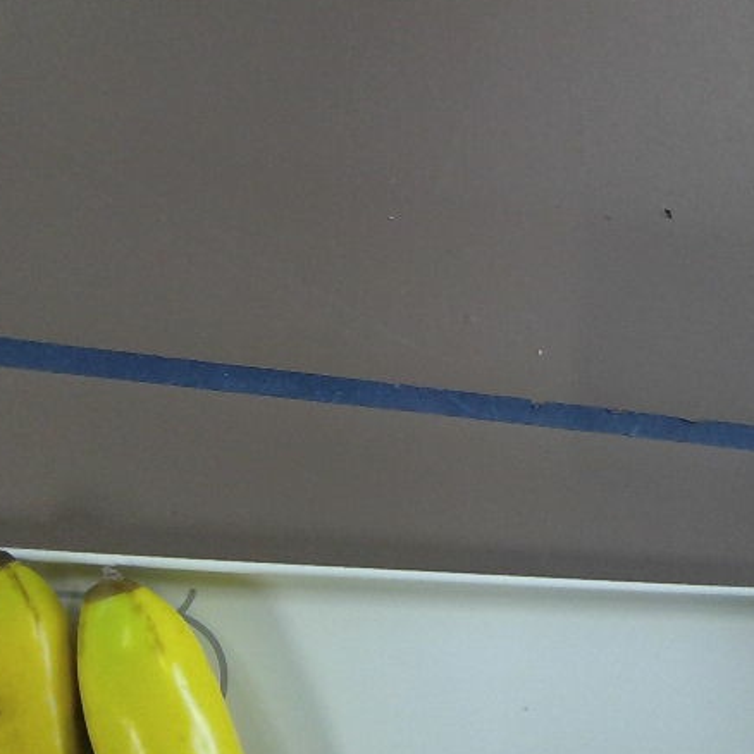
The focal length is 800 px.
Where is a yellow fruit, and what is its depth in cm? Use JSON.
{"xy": [154, 703], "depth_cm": 23.1}
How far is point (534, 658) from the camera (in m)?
0.29
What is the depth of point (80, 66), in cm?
28.8
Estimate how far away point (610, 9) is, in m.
0.33
